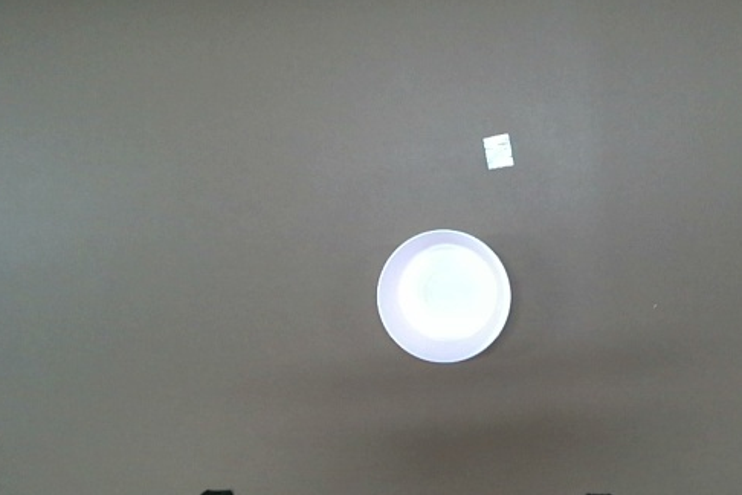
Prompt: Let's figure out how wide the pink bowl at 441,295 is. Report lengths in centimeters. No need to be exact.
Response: 12

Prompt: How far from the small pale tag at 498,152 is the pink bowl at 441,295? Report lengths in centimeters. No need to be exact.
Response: 15

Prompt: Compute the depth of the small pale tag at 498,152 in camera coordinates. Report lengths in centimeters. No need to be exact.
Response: 56

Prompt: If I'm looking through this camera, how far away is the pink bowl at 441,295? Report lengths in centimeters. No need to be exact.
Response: 57

